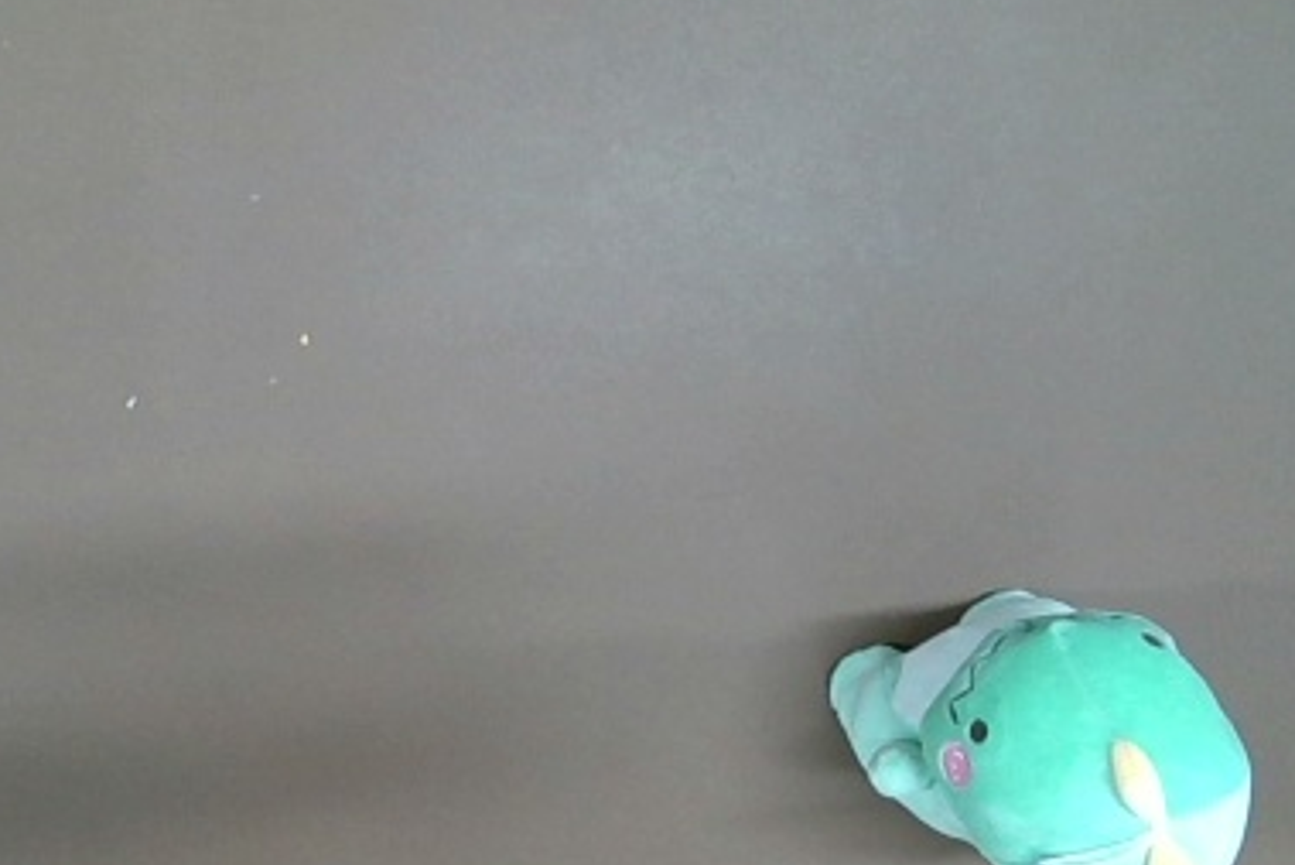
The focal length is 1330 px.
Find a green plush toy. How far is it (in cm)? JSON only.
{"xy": [1050, 736], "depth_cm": 43.6}
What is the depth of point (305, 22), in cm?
54.9
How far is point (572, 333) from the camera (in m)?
0.576
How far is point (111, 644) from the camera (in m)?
0.602
